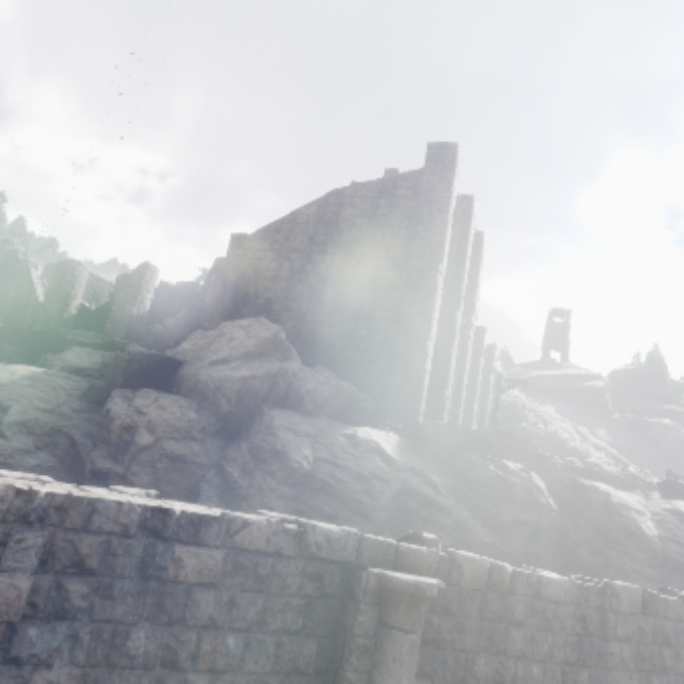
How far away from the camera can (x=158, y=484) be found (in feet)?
62.2

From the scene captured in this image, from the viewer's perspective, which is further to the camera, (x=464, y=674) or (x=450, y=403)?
(x=450, y=403)

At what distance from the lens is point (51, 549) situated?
20.9 feet

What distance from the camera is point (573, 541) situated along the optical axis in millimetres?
20978

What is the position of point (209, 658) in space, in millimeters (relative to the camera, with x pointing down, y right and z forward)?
(3406, -1472, 7320)

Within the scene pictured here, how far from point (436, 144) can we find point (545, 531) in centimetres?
1656

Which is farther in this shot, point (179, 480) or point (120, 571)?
point (179, 480)

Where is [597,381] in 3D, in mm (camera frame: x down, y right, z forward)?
(4428, 30884, 83347)

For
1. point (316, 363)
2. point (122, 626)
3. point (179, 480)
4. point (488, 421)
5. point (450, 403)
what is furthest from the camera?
point (488, 421)

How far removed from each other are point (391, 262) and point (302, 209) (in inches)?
209

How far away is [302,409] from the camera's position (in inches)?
858

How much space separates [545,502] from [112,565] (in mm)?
16516

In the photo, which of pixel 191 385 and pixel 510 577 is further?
pixel 191 385

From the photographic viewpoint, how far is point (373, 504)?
19.1 m

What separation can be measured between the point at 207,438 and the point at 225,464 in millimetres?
1216

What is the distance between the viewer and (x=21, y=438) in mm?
20373

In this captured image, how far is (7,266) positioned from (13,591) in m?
34.1

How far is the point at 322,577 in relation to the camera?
8.15 m

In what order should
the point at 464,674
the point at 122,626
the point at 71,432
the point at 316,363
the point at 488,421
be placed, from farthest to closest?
the point at 488,421, the point at 316,363, the point at 71,432, the point at 464,674, the point at 122,626

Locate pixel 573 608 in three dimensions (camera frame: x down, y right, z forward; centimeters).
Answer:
(400, 347, 1075)

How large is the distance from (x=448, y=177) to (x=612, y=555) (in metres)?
15.7

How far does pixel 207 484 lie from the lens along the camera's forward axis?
19.0m

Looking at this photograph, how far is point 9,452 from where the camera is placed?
19665 mm
